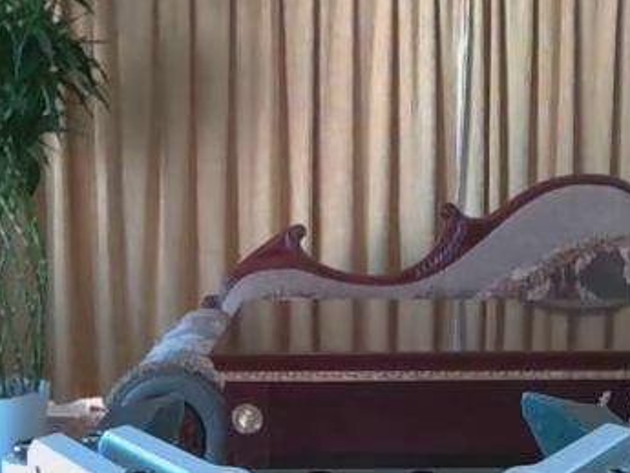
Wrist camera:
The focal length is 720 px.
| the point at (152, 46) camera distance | 10.1 feet |
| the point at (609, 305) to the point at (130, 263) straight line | 7.4 feet |
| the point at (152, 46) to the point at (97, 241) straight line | 2.9 feet |
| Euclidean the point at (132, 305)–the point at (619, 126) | 7.5 feet |
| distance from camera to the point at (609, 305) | 4.5 feet |
